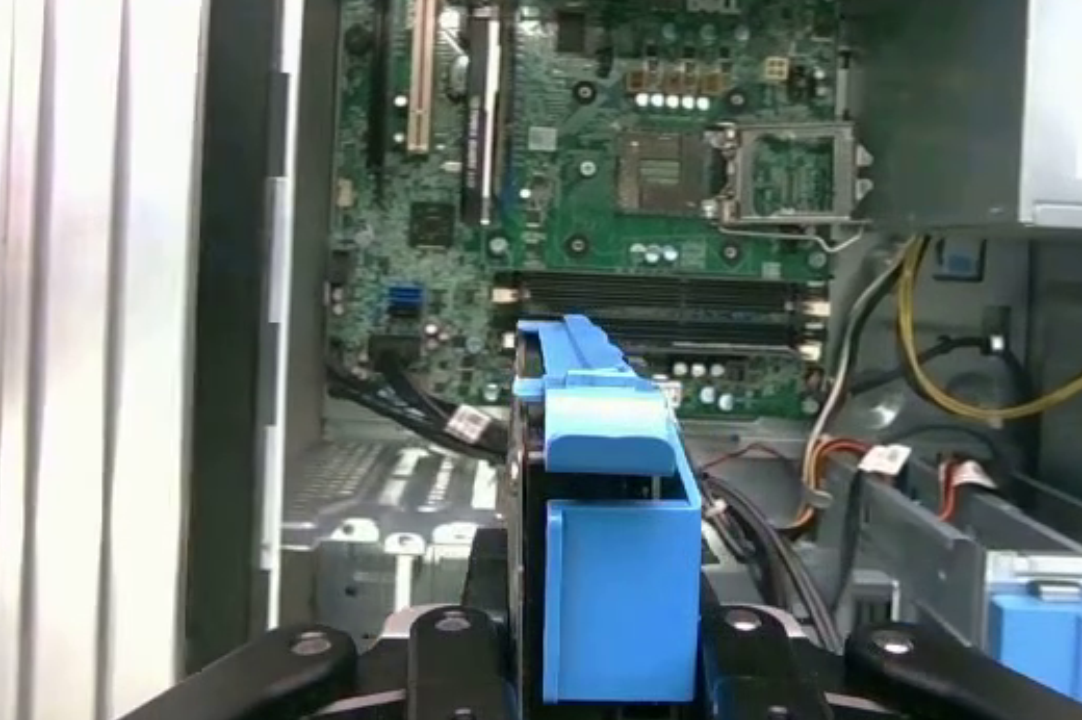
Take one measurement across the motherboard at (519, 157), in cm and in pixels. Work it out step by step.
Real size: about 24.5 cm
Edges: (337, 145), (854, 179)
Size in pixels = sqrt((854 - 337)^2 + (179 - 145)^2) = 518 px
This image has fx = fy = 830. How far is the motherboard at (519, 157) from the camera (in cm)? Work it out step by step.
Distance = focal length * real size / size in pixels = 830 * 24.5 / 518 = 39.3 cm
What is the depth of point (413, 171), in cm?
40.2
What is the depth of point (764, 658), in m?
0.105
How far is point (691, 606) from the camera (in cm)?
10.9
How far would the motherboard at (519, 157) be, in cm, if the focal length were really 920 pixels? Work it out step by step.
Distance = focal length * real size / size in pixels = 920 * 24.5 / 518 = 43.5 cm
